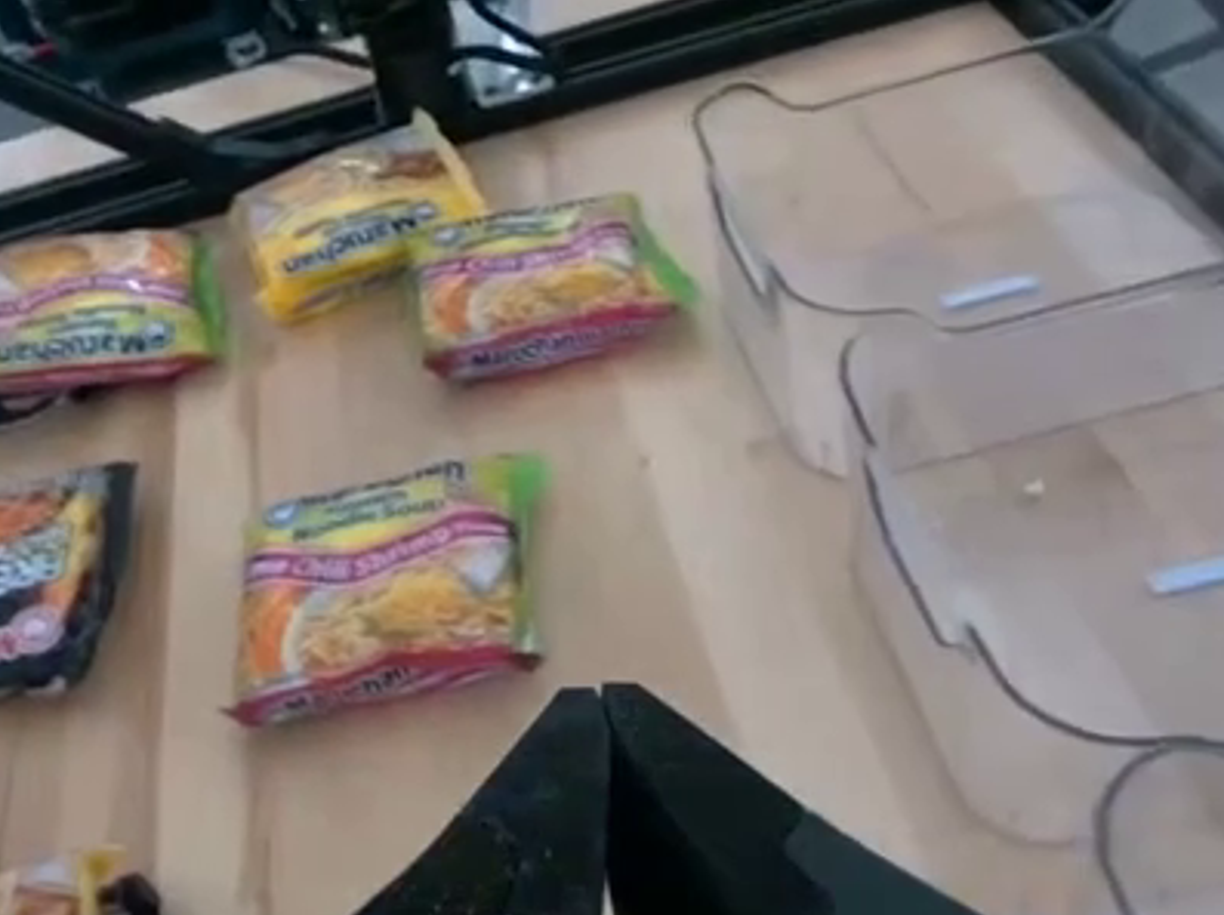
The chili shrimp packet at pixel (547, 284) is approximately 135 mm in width.
